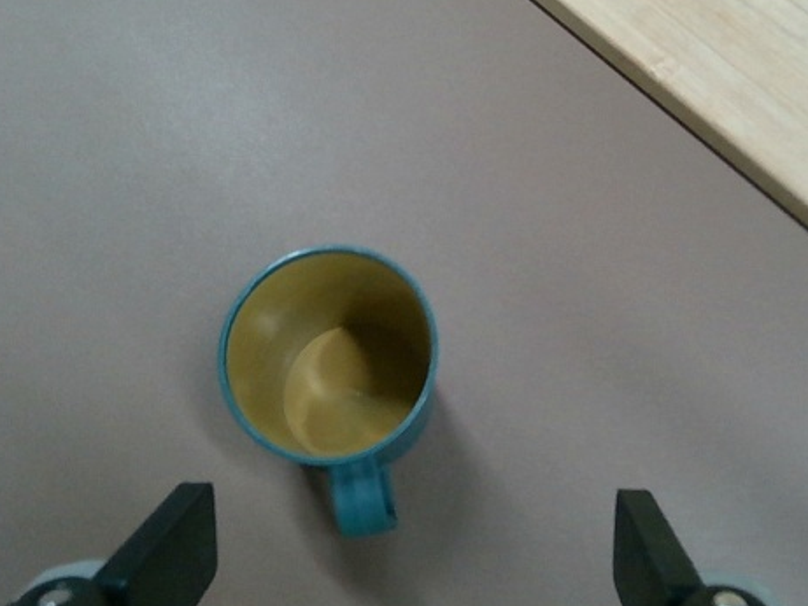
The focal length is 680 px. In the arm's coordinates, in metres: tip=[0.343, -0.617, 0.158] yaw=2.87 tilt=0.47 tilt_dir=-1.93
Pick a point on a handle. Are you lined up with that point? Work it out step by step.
Handle: pixel (361, 484)
Where the gripper would land: (426, 530)
Offset right in the picture: about -0.022 m
Offset up in the picture: about 0.016 m
Picture right, in the arm's axes = (cos(yaw), sin(yaw)) = (cos(2.87), sin(2.87)) = (-0.963, 0.268)
Picture up, in the arm's axes = (-sin(yaw), cos(yaw)) = (-0.268, -0.963)
Move = offset right * picture right + offset up * picture up = -0.022 * (-0.963, 0.268) + 0.016 * (-0.268, -0.963) = (0.017, -0.021) m
Target = tip + move = (0.343, -0.617) + (0.017, -0.021) = (0.360, -0.638) m
Distance to move = sqrt(0.017^2 + (-0.021)^2) = 0.027 m
Lined up (within 0.02 m)? 0.027 >= 0.02, so no
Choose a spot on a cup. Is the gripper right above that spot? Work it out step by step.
Cup: pixel (332, 335)
Where the gripper would land: (426, 530)
Offset right in the picture: about -0.047 m
Offset up in the picture: about 0.095 m
Picture right, in the arm's axes = (cos(yaw), sin(yaw)) = (cos(2.87), sin(2.87)) = (-0.963, 0.268)
Picture up, in the arm's axes = (-sin(yaw), cos(yaw)) = (-0.268, -0.963)
Move = offset right * picture right + offset up * picture up = -0.047 * (-0.963, 0.268) + 0.095 * (-0.268, -0.963) = (0.020, -0.104) m
Target = tip + move = (0.343, -0.617) + (0.020, -0.104) = (0.363, -0.721) m
Distance to move = sqrt(0.020^2 + (-0.104)^2) = 0.106 m
Lined up (within 0.02 m)? 0.106 >= 0.02, so no
